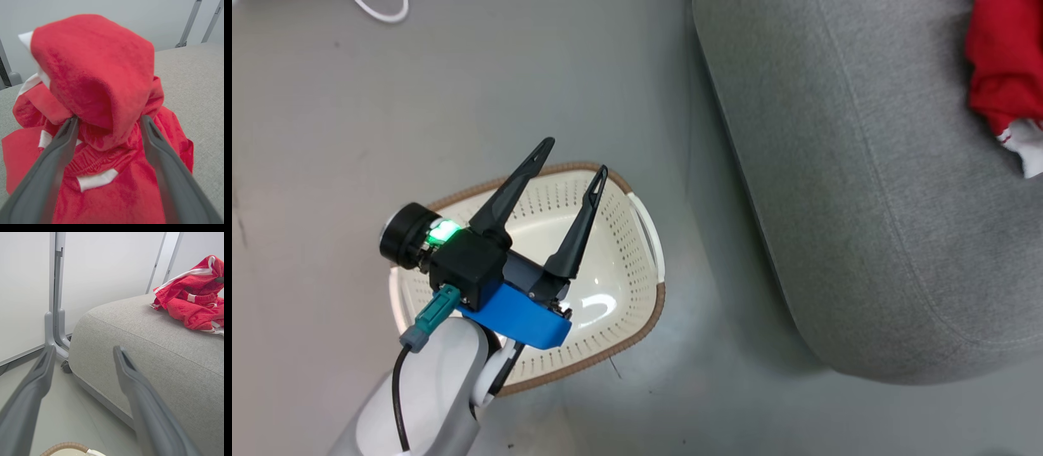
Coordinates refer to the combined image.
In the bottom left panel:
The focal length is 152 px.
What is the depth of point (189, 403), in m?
0.302
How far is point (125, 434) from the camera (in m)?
0.502
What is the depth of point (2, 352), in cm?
59.3
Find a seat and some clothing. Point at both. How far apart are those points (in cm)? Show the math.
Seat: pixel (170, 371), depth ≈ 32.2 cm
Clothing: pixel (197, 300), depth ≈ 37.8 cm
Difference in the image plane ≈ 19.4 cm
Depth difference = 37.8 − 32.2 = 5.6 cm
Total distance = √(difference in the image plane² + depth difference²) = √(19.4² + 5.6²) = 20.2 cm
